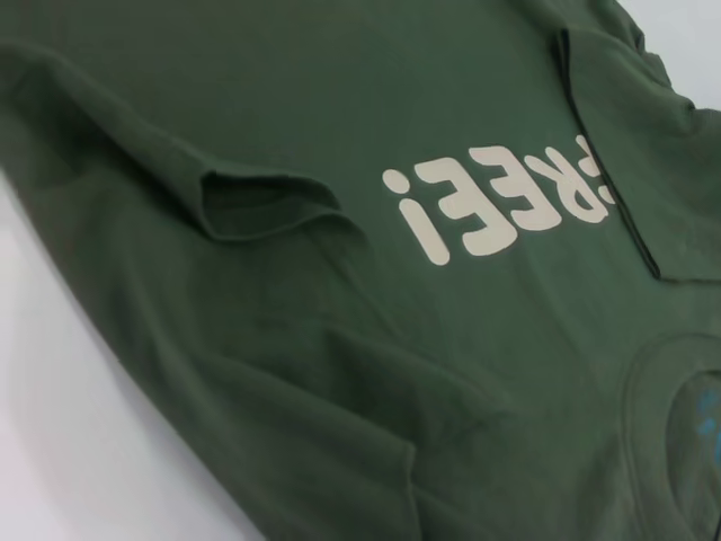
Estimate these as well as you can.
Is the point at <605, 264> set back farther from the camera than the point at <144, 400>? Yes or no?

yes

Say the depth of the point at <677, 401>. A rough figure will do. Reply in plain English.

Maybe 30 centimeters.

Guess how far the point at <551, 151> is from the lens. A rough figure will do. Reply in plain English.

Its depth is about 38 centimeters.

